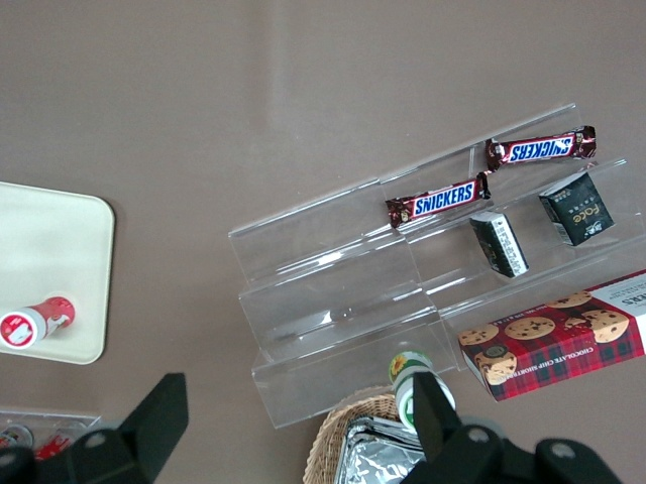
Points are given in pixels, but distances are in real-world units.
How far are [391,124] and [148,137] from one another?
338mm

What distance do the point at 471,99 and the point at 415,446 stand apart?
47.7cm

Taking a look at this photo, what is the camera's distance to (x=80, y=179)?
1.870ft

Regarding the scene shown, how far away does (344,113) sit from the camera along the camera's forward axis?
1.827ft

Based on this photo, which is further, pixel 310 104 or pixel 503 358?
pixel 310 104

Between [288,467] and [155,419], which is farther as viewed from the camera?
[288,467]

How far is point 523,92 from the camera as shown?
0.554 m

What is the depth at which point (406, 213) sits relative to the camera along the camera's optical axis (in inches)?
20.24

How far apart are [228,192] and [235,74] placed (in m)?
0.162

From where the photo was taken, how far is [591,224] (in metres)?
0.474

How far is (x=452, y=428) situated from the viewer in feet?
0.349

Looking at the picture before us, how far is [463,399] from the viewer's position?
615 mm

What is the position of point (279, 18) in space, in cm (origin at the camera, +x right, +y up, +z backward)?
(-6.7, 29.7, -54.1)

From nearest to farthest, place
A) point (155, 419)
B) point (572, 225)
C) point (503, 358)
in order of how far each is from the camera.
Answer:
point (155, 419) → point (503, 358) → point (572, 225)

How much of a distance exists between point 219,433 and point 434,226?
17.71 inches

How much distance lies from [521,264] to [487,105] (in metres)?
0.232

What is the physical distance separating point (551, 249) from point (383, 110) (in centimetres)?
30.9

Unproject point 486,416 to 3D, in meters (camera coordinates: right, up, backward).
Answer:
(0.240, -0.273, -0.618)

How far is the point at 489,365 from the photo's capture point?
0.397 m

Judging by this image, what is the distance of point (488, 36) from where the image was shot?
0.546 metres

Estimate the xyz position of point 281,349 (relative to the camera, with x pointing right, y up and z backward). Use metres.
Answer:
(-0.065, -0.150, -0.544)

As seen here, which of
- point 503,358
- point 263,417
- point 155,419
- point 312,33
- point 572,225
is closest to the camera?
point 155,419

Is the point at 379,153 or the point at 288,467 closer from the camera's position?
the point at 379,153
